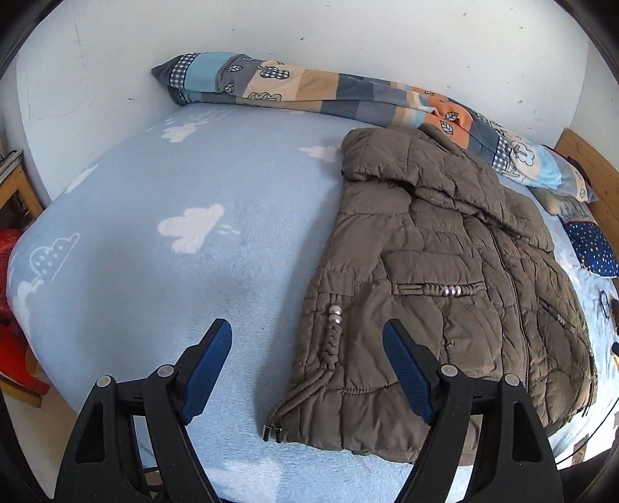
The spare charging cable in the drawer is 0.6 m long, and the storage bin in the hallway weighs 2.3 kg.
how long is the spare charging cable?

The spare charging cable is 0.6 m long.

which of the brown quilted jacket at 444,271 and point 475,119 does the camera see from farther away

Point 475,119

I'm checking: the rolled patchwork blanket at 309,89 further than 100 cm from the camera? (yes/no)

No

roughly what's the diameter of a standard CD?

About 12 cm

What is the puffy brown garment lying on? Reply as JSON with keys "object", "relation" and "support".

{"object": "brown quilted garment", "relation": "on", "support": "light blue cloud-print sheet"}

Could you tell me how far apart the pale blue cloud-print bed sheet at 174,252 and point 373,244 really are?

23 cm

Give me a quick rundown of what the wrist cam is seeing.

A brown quilted garment is spread out on a bed with a light blue cloud-print sheet. A patchwork-patterned fabric roll lies along the wall at the back, and a dark blue item with white dots or stars is at the right. Two dark gripper devices with blue pads reach in from the bottom edge.

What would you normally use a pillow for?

It's used to support your head while you sleep or rest.

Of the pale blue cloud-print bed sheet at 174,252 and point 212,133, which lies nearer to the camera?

The pale blue cloud-print bed sheet at 174,252

